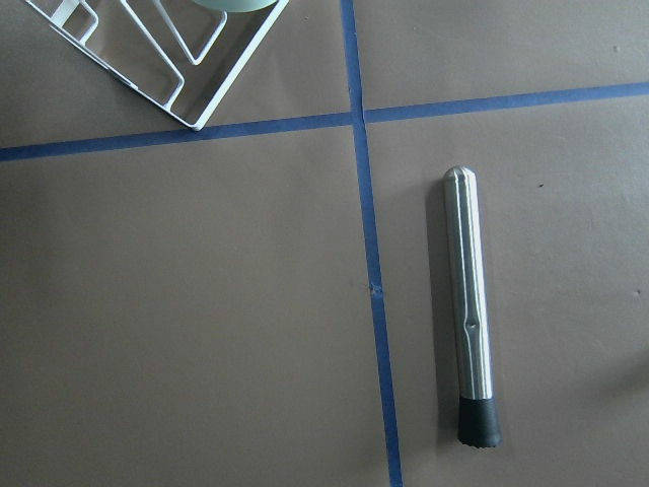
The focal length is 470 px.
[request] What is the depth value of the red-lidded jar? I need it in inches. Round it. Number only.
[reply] no red-lidded jar in this image
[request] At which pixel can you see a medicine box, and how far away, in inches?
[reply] not found
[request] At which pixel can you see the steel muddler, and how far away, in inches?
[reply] (469, 319), 14 inches
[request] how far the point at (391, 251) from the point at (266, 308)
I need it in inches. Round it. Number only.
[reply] 4
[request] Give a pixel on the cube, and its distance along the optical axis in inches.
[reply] no cube visible
